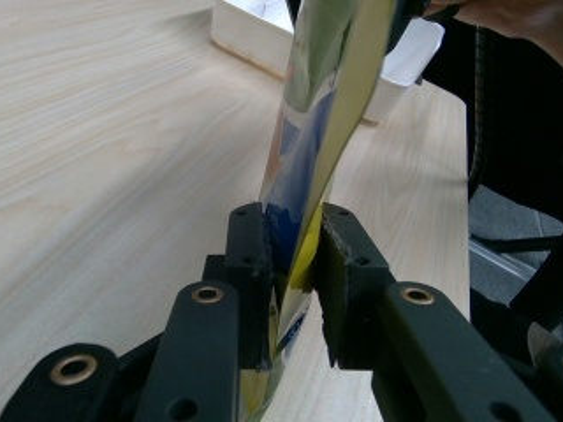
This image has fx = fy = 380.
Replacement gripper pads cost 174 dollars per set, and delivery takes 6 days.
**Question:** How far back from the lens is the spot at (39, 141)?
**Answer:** 22.5 centimetres

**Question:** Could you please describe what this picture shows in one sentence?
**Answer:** A black two-jawed gripper is holding a shiny, colourful packet above a light wood-grain tabletop, with a white container and part of a person's hand in the background.

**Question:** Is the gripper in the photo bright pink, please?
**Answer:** No, it's black.

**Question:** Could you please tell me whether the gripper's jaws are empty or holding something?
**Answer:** The jaws are closed around a shiny, colourful packet.

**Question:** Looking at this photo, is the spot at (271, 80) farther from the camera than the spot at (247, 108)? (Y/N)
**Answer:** Y

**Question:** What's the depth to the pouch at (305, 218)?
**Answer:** 8.5 centimetres

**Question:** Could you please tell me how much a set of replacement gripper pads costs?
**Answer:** 174 dollars

